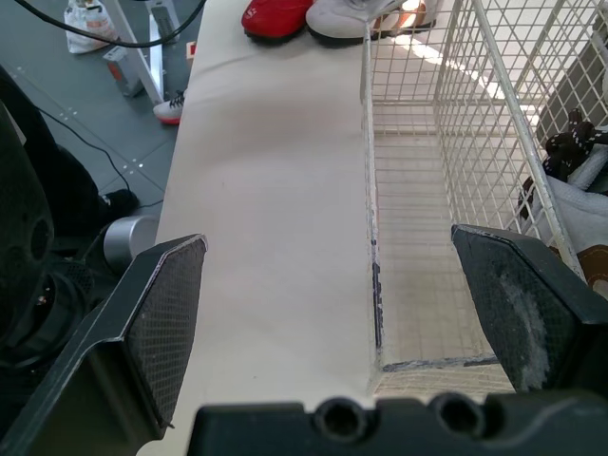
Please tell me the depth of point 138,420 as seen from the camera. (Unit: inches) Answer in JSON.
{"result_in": 2.6}
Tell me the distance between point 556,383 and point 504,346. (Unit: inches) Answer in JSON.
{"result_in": 0.6}
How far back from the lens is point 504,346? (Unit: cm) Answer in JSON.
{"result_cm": 7.7}
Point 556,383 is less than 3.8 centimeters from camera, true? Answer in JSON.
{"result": false}
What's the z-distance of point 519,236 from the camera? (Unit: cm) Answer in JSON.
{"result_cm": 8.0}
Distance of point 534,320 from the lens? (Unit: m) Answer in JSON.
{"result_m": 0.068}
